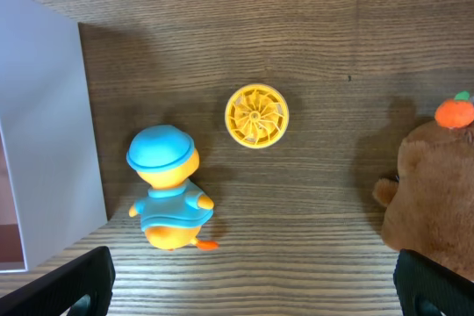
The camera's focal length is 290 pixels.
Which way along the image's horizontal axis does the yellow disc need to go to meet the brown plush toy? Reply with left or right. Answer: Right.
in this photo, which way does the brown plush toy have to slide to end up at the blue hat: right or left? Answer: Left.
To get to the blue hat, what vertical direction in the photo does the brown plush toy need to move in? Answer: Up.
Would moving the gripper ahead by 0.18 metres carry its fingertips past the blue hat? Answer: Yes.
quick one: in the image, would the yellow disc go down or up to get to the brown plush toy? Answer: Down.
